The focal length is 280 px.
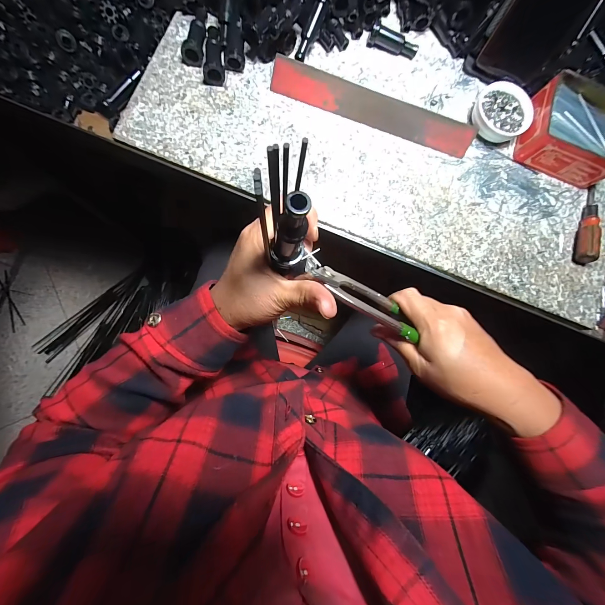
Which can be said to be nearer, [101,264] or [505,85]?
[505,85]

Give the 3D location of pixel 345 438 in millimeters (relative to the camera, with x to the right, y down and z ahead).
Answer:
(36, 117, 240)

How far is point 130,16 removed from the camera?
0.329 m

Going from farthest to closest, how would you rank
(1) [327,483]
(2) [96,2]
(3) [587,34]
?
(3) [587,34] → (2) [96,2] → (1) [327,483]

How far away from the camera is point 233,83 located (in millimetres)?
342

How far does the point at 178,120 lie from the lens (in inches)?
12.91

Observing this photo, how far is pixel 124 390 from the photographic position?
24.0 centimetres

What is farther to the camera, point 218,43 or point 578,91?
point 578,91

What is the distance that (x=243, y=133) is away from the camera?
33.6 cm

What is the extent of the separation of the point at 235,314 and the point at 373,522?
0.530 ft

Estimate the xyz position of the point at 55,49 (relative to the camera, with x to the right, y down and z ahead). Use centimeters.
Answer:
(-28.2, -28.9, 32.0)

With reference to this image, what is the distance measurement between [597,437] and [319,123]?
413 millimetres

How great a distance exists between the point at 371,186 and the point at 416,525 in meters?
0.335

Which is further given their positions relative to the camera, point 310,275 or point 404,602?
point 310,275

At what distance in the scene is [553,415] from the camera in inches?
8.54

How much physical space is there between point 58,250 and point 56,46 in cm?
97.3

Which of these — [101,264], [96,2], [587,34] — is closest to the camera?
[96,2]

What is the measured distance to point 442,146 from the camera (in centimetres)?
36.2

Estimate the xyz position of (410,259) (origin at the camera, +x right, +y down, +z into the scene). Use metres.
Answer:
(0.134, -0.053, 0.347)

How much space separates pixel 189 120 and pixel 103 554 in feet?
1.273

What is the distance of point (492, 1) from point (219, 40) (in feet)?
1.092

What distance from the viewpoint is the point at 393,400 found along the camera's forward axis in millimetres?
475

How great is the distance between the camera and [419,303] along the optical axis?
0.807 ft
